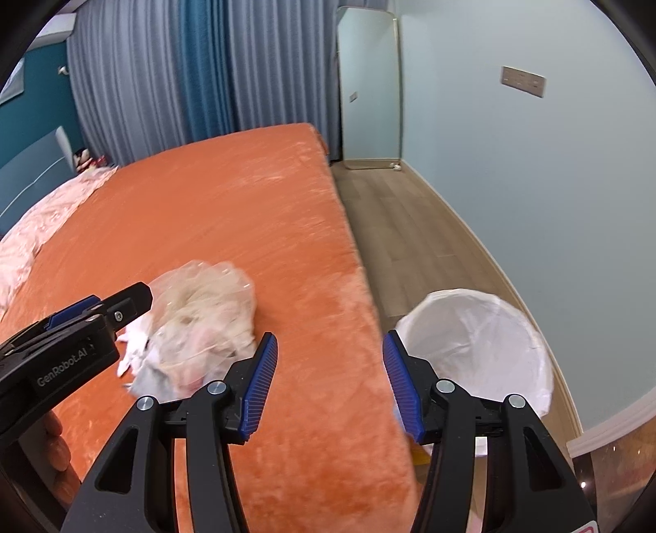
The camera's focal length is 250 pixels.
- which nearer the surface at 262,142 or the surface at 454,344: the surface at 454,344
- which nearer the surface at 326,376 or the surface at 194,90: the surface at 326,376
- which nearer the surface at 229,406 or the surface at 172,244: the surface at 229,406
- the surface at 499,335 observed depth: 35.7 centimetres
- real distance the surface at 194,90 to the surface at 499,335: 221.1 centimetres
